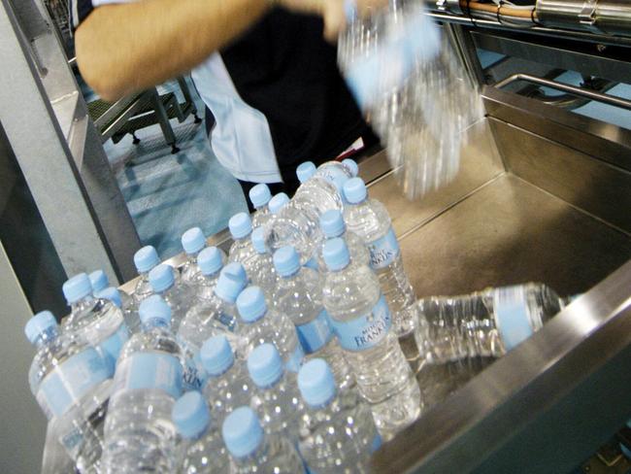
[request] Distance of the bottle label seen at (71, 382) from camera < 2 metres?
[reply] Yes.
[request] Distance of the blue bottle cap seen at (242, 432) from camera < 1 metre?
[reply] Yes.
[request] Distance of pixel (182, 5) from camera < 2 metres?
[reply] Yes.
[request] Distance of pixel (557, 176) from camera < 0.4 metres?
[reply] No.
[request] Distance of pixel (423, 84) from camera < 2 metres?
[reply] Yes.
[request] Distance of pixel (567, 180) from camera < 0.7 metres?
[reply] No.
